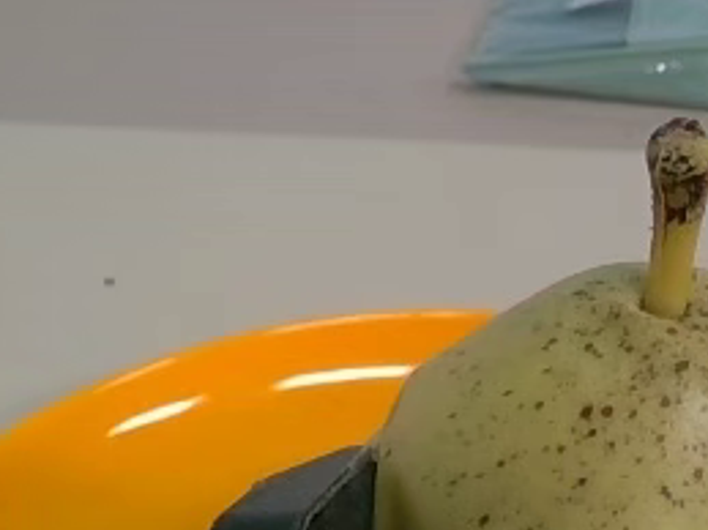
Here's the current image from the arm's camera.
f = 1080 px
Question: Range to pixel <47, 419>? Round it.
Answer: about 0.20 m

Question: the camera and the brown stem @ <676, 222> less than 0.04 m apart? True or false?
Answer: false

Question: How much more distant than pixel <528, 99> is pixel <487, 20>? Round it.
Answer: about 0.06 m

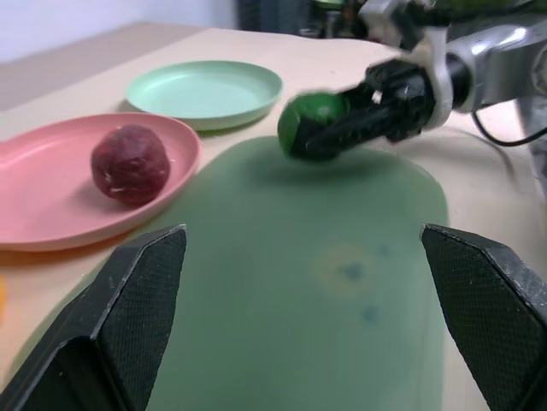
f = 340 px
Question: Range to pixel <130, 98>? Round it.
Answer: about 0.39 m

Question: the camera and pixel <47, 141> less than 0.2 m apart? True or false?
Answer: false

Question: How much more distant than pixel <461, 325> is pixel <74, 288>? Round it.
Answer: about 0.12 m

